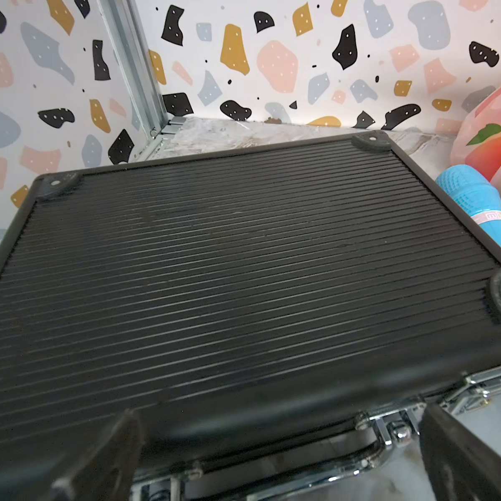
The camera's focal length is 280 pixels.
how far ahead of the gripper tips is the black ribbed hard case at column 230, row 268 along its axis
75 millimeters.

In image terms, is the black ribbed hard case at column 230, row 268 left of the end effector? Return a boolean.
True

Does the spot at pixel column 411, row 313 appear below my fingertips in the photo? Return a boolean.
False.

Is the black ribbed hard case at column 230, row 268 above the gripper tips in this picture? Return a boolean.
True.

